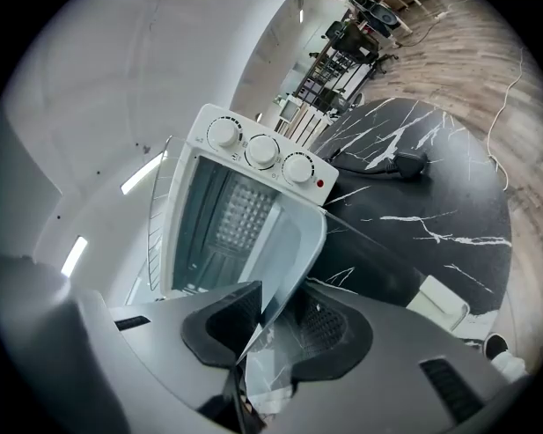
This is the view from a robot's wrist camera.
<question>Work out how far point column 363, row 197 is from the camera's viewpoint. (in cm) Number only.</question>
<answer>17.1</answer>
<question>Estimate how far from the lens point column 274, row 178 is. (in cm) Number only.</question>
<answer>20.3</answer>
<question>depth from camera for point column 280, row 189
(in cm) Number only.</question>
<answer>21.7</answer>
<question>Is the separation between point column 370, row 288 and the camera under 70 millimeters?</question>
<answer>No.</answer>
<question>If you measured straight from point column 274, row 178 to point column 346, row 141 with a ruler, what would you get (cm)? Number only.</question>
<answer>22.5</answer>
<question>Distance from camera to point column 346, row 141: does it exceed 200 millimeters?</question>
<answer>Yes.</answer>
